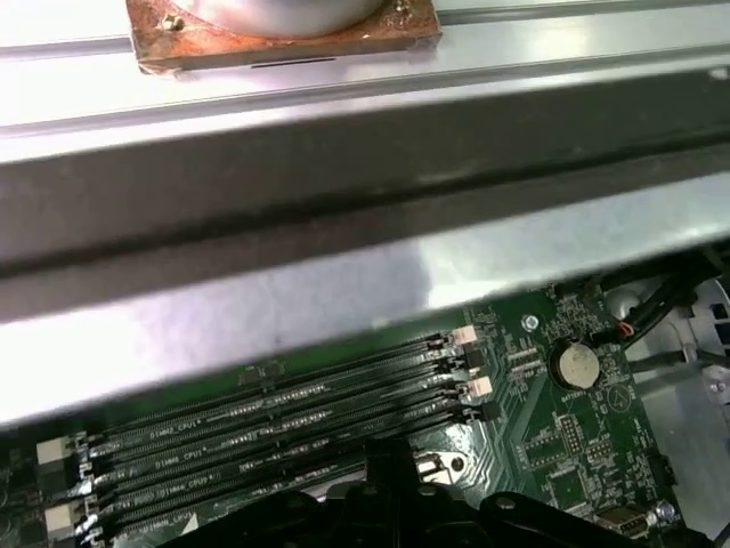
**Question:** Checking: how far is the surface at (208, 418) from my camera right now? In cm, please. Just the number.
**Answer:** 16.8

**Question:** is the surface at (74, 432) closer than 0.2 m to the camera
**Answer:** Yes.

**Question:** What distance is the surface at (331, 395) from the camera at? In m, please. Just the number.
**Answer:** 0.178

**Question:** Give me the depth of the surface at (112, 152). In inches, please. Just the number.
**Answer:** 1.3

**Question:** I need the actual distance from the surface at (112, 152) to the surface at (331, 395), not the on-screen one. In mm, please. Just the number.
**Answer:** 155

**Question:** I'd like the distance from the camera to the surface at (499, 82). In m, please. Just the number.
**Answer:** 0.256

